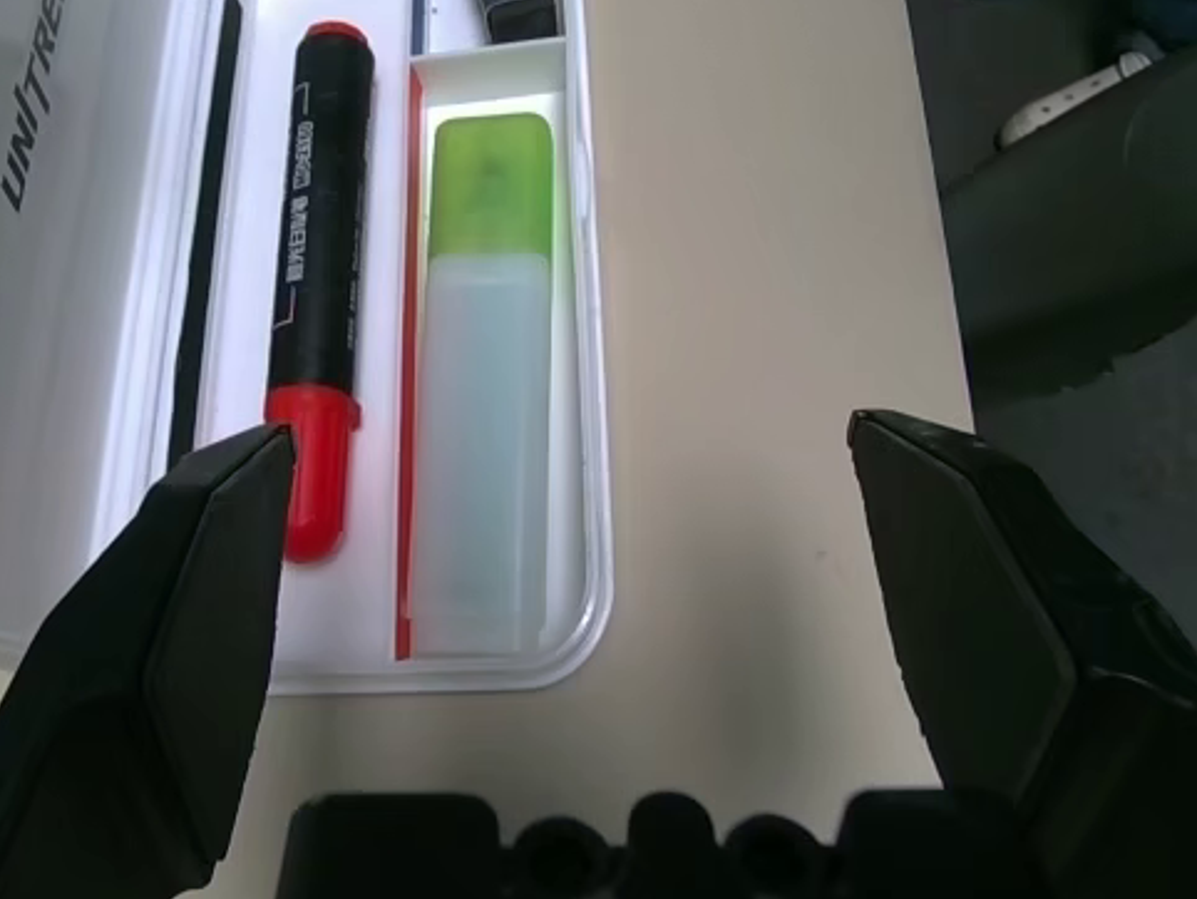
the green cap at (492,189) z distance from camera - 21 cm
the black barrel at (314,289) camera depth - 20 cm
